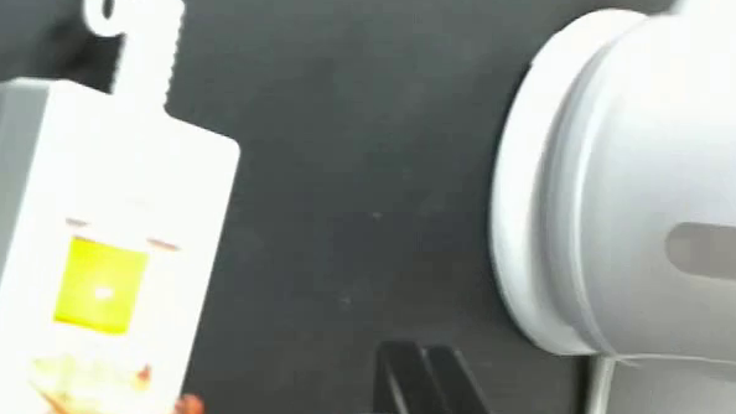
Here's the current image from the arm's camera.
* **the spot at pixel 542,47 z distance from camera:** 35.3 centimeters
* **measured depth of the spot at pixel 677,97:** 30.8 centimeters
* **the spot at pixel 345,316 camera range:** 29.7 centimeters
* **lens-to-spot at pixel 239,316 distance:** 26.7 centimeters
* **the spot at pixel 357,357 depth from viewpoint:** 30.3 centimeters
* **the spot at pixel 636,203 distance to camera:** 30.5 centimeters
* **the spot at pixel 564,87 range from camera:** 34.3 centimeters
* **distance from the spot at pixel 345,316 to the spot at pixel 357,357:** 1.6 centimeters
